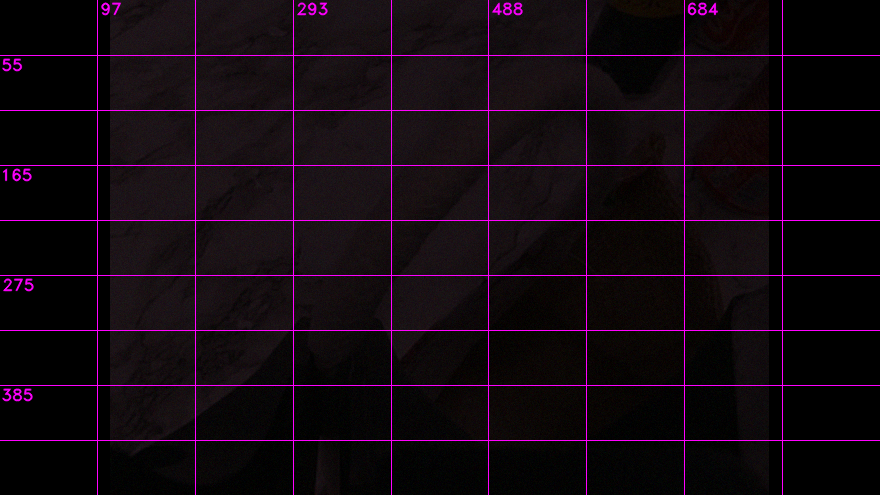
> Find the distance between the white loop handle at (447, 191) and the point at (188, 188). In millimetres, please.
approx 316 millimeters
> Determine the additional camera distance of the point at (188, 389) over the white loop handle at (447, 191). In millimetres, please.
The point at (188, 389) sits 229 millimeters further back.
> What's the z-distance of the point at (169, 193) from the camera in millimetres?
Roughly 371 millimeters from the viewpoint.
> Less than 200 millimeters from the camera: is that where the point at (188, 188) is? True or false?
False.
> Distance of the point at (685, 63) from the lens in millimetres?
It's 477 millimeters away.
